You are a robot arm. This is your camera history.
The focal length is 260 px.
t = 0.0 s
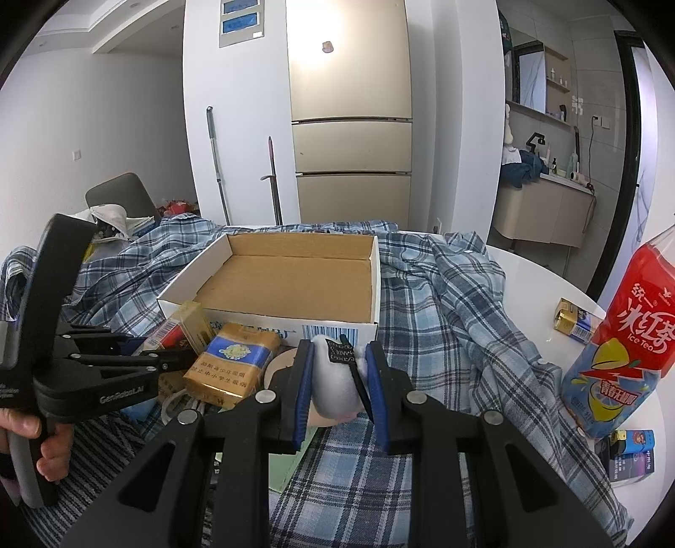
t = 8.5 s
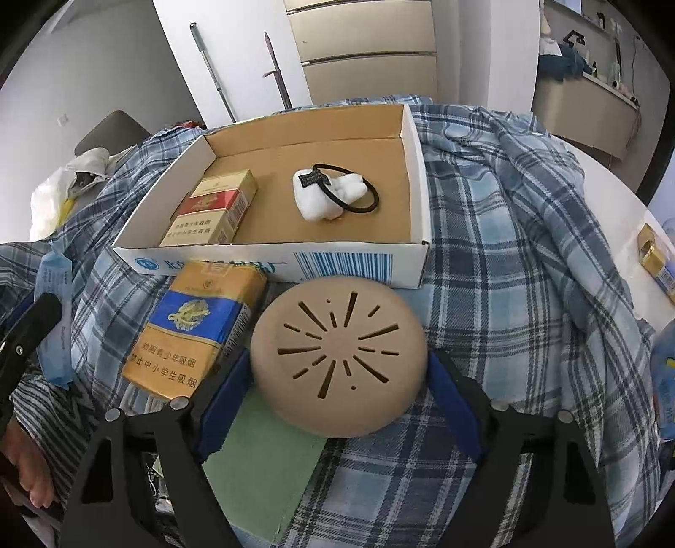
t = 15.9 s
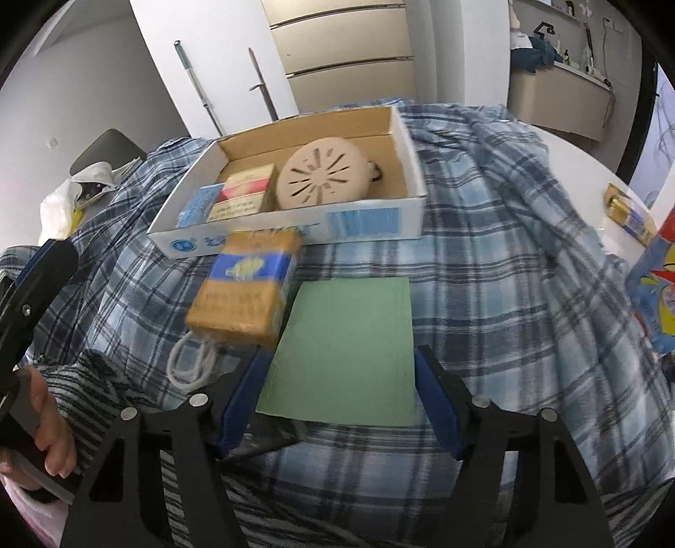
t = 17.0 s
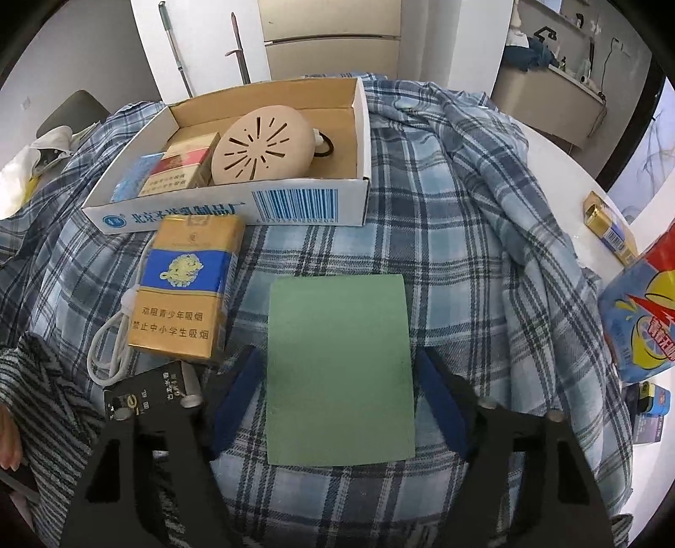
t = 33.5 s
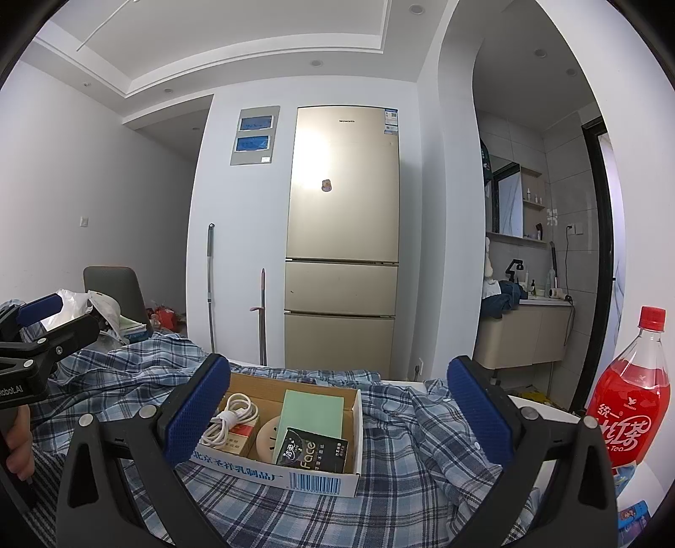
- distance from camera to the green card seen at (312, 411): 26.6 cm
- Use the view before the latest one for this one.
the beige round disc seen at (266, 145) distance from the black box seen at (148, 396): 17.0 cm
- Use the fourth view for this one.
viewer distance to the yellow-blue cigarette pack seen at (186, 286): 11.7 cm
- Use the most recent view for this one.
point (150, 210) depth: 252.4 cm
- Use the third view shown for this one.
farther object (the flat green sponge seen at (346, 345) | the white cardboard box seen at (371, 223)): the white cardboard box
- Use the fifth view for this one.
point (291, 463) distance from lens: 19.7 cm
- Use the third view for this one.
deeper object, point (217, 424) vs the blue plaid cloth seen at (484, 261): the blue plaid cloth seen at (484, 261)
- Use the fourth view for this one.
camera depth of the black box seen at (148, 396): 9.2 cm
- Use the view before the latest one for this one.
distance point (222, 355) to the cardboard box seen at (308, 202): 9.6 cm
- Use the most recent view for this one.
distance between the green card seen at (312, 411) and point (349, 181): 107.5 cm
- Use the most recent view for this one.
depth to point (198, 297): 174.6 cm
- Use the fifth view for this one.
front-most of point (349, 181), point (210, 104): point (349, 181)
